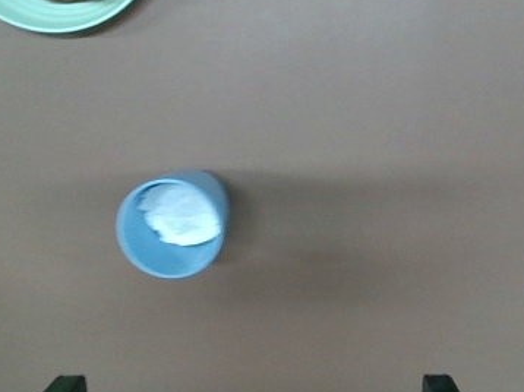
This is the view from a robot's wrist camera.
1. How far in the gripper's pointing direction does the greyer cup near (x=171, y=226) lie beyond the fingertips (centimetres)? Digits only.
32.4
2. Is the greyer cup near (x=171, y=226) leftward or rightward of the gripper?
left
